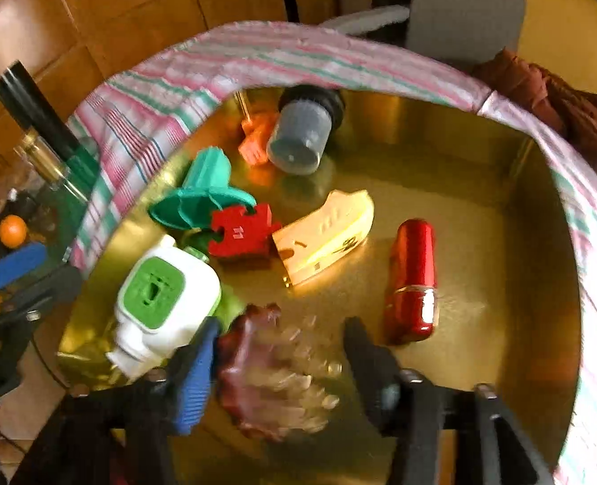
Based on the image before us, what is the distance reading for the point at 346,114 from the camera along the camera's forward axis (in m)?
0.22

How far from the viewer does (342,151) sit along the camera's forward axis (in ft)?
0.76

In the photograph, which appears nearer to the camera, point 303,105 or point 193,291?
point 193,291

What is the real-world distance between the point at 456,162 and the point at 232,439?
271 mm

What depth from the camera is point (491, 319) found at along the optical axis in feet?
0.46

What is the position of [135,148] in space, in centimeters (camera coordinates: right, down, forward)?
(-21.1, -12.5, 29.8)

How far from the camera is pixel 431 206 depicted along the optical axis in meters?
0.19

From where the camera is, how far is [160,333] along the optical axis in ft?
0.38

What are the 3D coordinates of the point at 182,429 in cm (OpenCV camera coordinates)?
(-3.2, 5.2, 5.9)

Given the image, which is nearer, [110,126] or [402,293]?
[402,293]

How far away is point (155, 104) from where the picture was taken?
356mm

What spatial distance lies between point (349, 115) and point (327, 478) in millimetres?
268

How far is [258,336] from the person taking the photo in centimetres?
10.4

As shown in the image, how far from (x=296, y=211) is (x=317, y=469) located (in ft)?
0.57

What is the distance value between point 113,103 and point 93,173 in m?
0.25

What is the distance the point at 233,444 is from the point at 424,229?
171 millimetres

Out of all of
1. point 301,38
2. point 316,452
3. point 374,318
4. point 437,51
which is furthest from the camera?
point 437,51

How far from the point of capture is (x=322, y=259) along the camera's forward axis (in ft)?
0.51

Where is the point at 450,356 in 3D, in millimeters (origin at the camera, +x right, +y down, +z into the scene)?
(92, 67, 135)

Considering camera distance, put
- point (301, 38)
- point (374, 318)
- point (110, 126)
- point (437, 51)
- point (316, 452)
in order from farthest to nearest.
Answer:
point (437, 51) > point (301, 38) > point (110, 126) > point (374, 318) > point (316, 452)

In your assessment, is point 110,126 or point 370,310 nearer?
point 370,310

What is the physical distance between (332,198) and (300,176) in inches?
2.54

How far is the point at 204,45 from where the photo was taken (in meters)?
0.50
